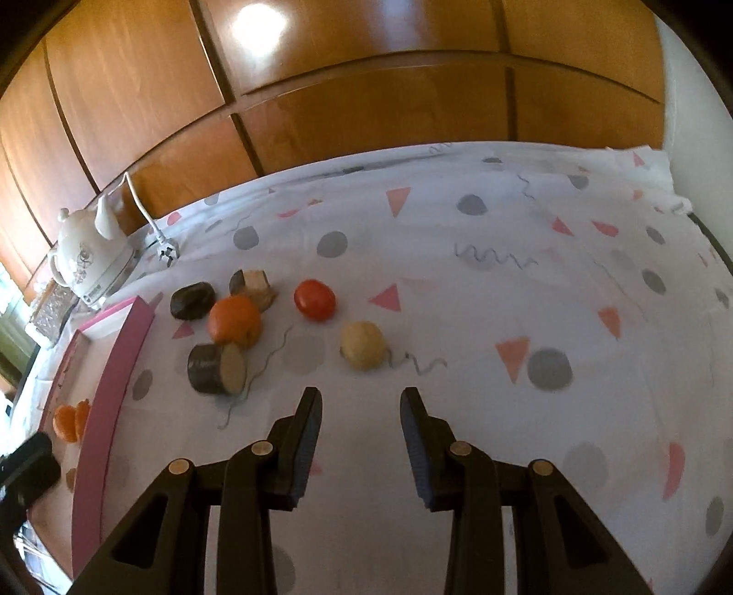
A bar sliding in from the right side of the image would reach which one last, the cut dark cylinder seen at (216,369) or the pale yellow fruit seen at (363,344)?
[a] the cut dark cylinder
[b] the pale yellow fruit
[a]
If the pale yellow fruit seen at (363,344) is dragged toward the cut dark cylinder seen at (216,369), which side of the pale yellow fruit seen at (363,344) leads, left or right?
[a] right
[b] left
[b]
